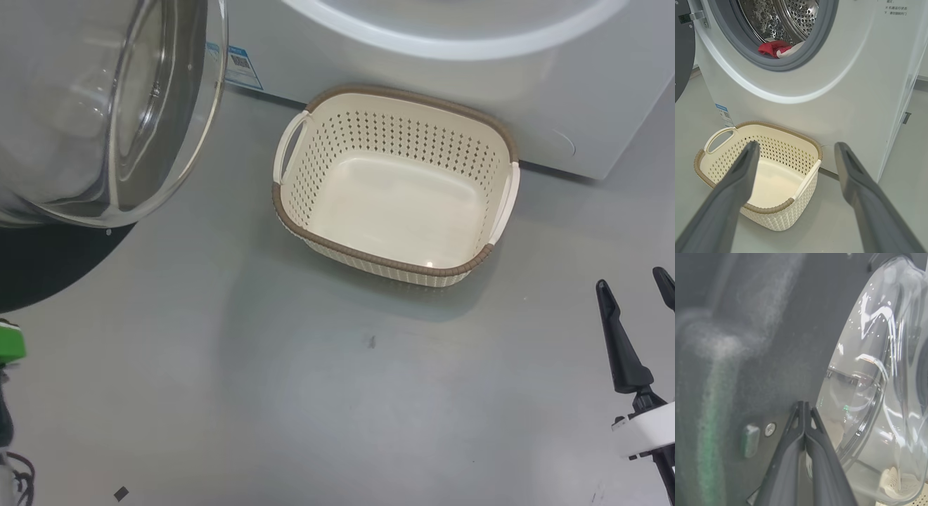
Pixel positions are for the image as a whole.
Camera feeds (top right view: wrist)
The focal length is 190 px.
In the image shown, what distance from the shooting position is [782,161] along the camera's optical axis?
0.57 metres

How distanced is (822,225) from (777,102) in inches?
12.54

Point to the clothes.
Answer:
(773, 48)

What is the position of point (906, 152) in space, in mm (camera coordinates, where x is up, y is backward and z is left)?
(-79, -605, -323)

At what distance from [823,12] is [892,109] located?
0.677 feet

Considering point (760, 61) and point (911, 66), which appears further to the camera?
point (760, 61)

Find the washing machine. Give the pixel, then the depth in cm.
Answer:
(852, 87), 37.1 cm

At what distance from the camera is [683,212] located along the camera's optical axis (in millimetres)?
475

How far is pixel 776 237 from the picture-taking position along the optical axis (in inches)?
16.20

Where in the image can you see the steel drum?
(781, 8)

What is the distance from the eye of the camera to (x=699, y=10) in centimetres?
46.5

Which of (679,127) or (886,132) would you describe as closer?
(886,132)

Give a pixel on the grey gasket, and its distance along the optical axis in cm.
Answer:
[821,32], 36.2 cm

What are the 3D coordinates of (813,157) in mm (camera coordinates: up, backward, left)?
(-77, -484, -29)

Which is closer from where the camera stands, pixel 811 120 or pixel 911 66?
pixel 911 66

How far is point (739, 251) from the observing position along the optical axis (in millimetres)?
385

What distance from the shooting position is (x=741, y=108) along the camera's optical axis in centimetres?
59.1

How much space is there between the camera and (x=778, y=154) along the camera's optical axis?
0.57 metres

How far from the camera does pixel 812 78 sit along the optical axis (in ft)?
1.39

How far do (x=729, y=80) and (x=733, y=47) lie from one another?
0.299 ft

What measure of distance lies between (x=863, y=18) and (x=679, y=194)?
2.048ft
